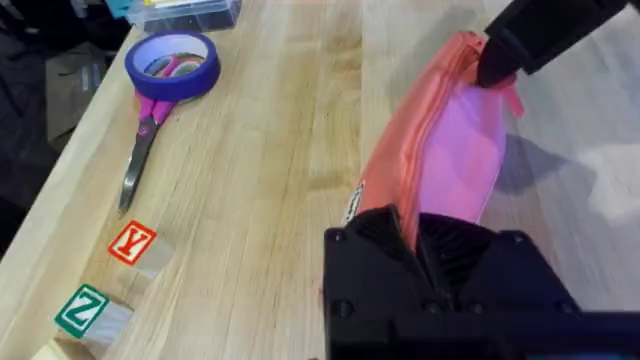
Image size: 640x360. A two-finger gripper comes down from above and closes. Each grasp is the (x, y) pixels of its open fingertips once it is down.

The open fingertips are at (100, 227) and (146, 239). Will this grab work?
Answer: No

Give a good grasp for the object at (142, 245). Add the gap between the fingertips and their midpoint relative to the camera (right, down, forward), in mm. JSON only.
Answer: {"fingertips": [[129, 289], [164, 221]], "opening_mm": 59, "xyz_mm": [-138, 57, 297]}

